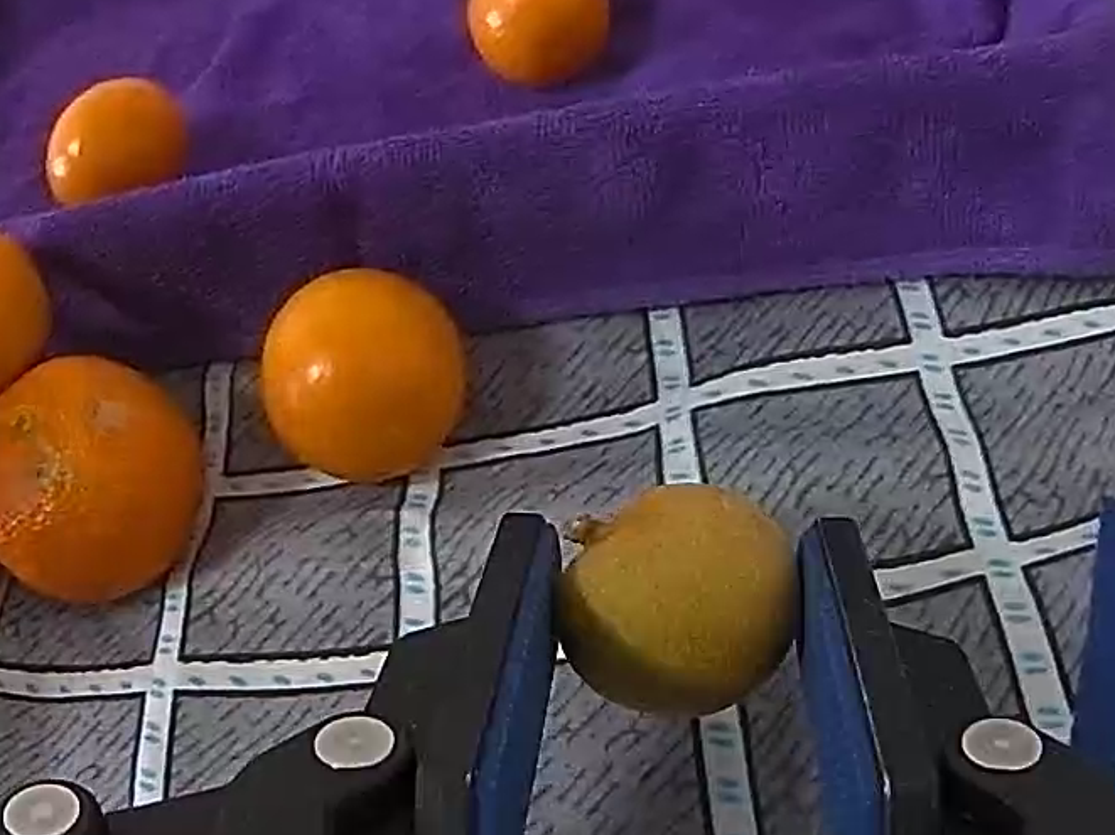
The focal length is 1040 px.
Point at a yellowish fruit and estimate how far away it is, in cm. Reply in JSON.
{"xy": [680, 592], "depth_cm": 10.8}
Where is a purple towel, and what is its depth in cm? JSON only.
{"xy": [840, 5], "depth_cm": 23.5}
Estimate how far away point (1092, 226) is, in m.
0.16
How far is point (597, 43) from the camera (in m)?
0.22
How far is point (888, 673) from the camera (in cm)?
8.7
